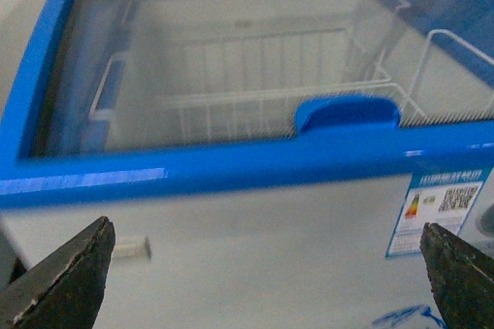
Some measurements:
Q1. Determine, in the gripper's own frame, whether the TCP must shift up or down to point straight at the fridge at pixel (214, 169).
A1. down

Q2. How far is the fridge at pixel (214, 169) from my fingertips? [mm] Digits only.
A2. 167

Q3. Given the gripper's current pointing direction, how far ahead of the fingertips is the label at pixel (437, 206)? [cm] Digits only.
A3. 17.4

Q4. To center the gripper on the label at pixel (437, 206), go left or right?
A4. right

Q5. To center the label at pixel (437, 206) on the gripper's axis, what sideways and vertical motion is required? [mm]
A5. right by 159, down by 126

